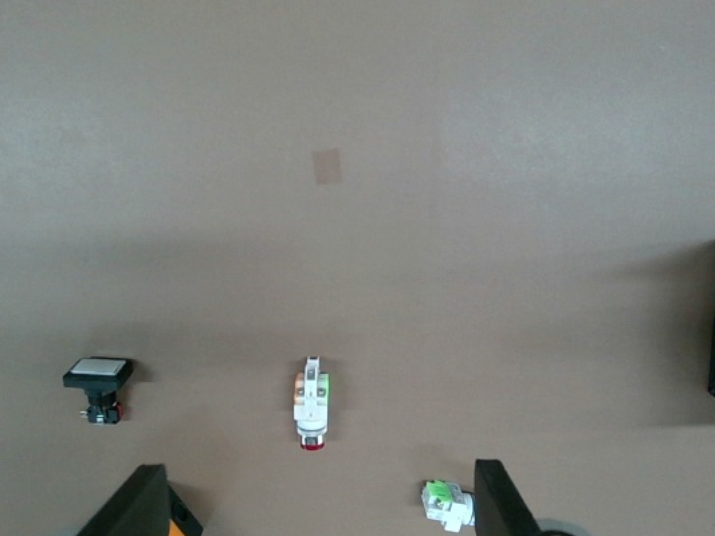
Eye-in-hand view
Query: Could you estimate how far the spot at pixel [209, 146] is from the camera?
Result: approximately 458 millimetres
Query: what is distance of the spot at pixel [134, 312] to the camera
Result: approximately 482 millimetres
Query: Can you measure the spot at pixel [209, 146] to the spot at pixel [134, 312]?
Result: approximately 169 millimetres
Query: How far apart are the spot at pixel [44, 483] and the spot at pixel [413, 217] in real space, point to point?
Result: approximately 447 millimetres
